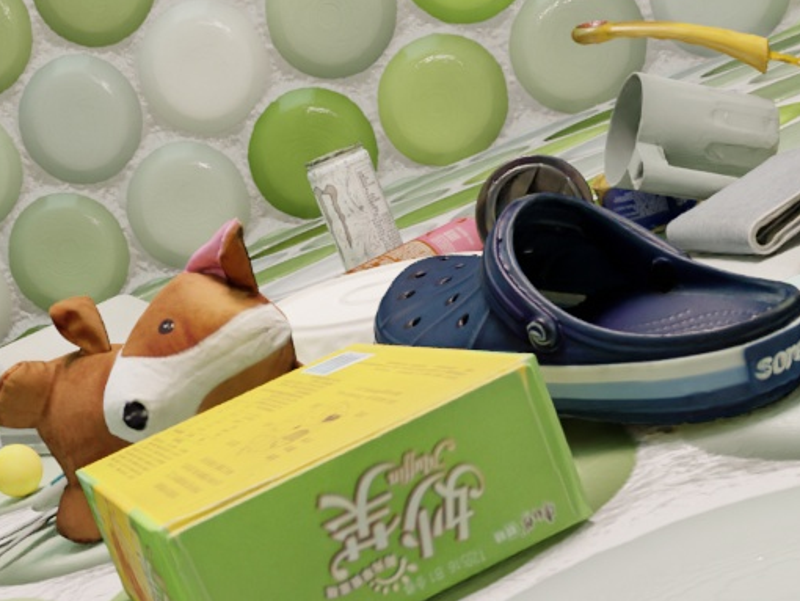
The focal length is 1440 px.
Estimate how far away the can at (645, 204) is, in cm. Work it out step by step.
Edges: (595, 183), (696, 204)
Physical span ≈ 8.3 cm
Apparent span = √((696 - 595)² + (204 - 183)²) = 103 px
Depth = focal length · physical span / apparent span = 1440 · 8.3 / 103 = 116.0 cm
